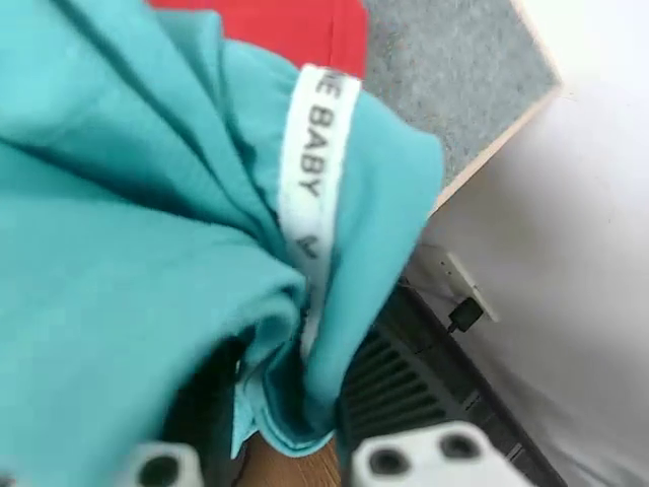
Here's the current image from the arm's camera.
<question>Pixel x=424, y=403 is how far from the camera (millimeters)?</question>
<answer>95 millimeters</answer>
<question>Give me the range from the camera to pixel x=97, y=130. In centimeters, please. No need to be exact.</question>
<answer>10 centimeters</answer>
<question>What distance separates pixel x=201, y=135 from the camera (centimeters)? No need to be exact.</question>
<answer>11 centimeters</answer>
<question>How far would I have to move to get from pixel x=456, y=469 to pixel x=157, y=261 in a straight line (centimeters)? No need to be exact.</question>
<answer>7 centimeters</answer>
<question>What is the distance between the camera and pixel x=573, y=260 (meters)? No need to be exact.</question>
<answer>0.49 meters</answer>
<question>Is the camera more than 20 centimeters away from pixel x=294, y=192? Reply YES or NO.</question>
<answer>NO</answer>
